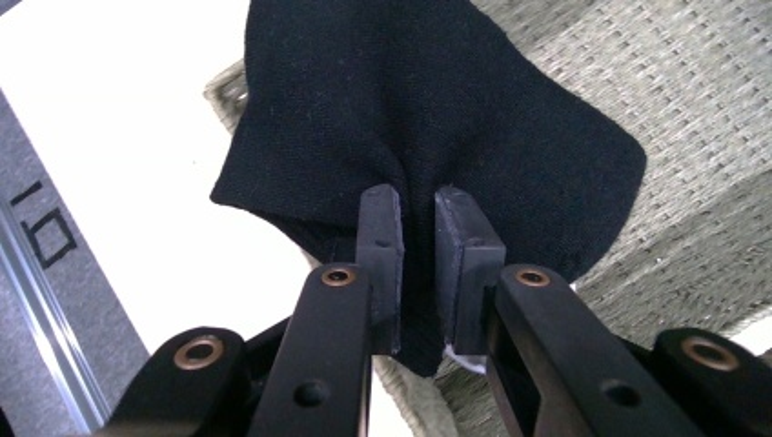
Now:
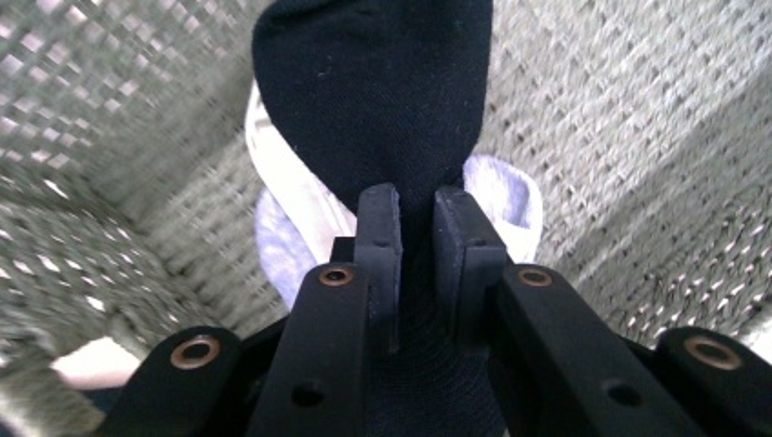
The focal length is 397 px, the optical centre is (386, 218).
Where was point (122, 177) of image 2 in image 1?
hidden
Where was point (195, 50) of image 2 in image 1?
hidden
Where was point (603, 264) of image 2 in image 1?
[644, 276]
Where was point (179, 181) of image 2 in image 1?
hidden
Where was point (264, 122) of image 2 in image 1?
hidden
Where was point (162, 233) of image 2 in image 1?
hidden
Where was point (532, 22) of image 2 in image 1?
[615, 95]
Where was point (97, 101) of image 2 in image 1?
hidden
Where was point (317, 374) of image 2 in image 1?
on the gripper
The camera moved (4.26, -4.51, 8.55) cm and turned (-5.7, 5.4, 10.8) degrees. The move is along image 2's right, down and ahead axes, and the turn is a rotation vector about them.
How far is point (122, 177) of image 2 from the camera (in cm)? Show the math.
Match in image 1: hidden, so can't triangulate
Depth by eye ≈ 20.5 cm
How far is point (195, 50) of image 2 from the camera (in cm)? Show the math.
Match in image 1: hidden, so can't triangulate
Depth by eye ≈ 19.5 cm
